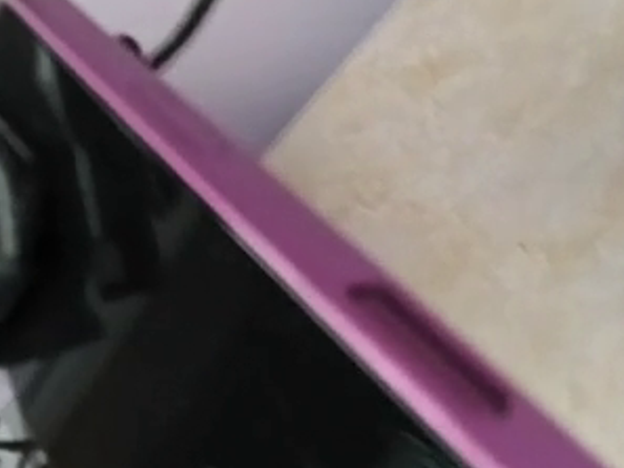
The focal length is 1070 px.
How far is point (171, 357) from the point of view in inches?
4.16

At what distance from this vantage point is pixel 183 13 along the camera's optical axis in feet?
2.280

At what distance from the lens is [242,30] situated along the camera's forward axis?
0.714 metres

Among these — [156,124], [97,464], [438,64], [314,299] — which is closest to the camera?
[314,299]

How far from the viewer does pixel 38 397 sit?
150mm

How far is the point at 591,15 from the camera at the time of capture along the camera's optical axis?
0.534m

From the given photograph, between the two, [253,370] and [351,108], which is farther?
[351,108]

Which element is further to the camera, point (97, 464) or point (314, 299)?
point (97, 464)

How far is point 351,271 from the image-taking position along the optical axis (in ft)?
0.271

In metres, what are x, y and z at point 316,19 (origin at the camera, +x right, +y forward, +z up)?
(0.003, 0.729, 0.148)

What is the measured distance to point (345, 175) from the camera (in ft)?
2.013

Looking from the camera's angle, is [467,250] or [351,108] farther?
[351,108]

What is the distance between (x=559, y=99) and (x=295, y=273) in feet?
1.493

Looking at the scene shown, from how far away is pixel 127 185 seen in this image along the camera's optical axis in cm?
10.9

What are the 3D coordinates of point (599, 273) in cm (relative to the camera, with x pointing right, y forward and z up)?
(11.8, 43.3, -1.7)

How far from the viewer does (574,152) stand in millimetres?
485

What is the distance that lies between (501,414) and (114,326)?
0.195 feet

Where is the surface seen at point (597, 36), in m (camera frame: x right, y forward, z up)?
(0.143, 0.521, 0.098)

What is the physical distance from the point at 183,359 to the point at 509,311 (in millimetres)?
368

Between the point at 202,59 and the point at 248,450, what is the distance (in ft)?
2.090

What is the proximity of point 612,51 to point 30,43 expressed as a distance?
1.393 ft

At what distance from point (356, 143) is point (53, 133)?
1.649 ft

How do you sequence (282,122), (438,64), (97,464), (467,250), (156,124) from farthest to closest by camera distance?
1. (282,122)
2. (438,64)
3. (467,250)
4. (97,464)
5. (156,124)
